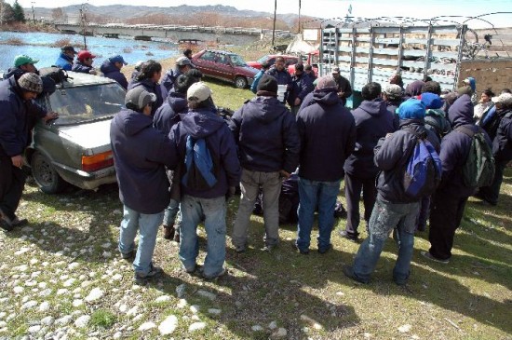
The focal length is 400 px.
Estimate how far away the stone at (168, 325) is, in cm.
333.8
